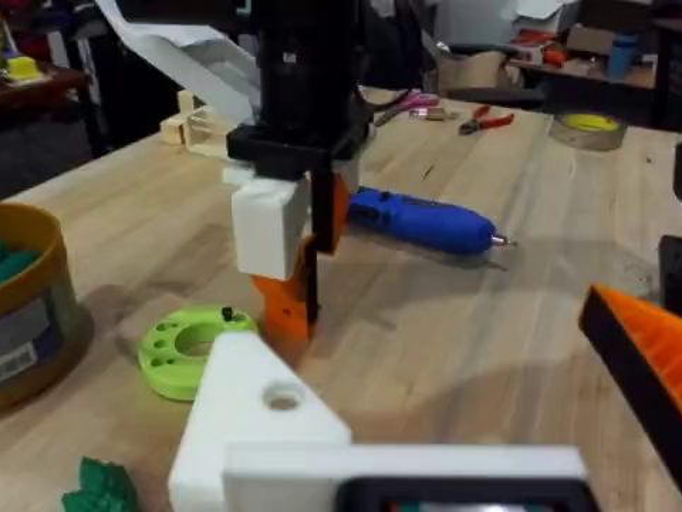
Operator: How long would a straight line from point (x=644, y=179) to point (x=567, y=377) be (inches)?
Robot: 16.7
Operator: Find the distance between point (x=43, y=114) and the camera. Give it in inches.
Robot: 138.6
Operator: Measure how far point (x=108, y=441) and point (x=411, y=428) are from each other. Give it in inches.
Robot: 7.8
